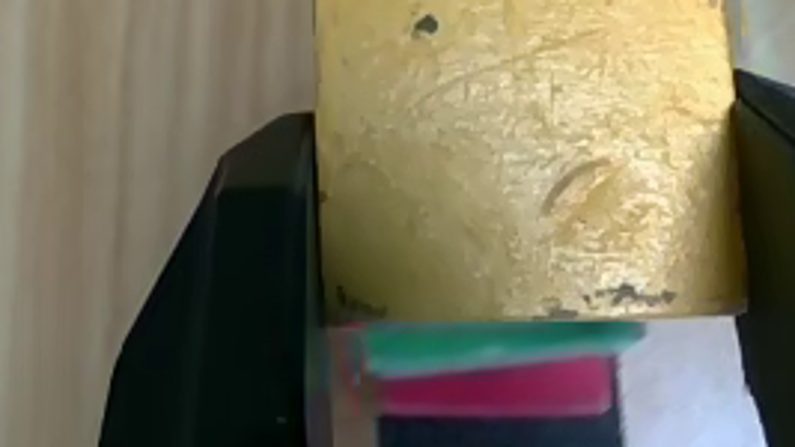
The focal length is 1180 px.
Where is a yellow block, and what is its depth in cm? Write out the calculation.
Pixel: (525, 114)
Edge pixels: (317, 132), (734, 116)
Size in pixels = sqrt((734 - 317)^2 + (132 - 116)^2) = 417 px
Actual size ≈ 4.1 cm
Depth = focal length * actual size / size in pixels = 1180 * 4.1 / 417 = 11.6 cm
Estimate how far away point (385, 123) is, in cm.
11.6
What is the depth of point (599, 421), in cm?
23.9
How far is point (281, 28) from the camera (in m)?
0.268
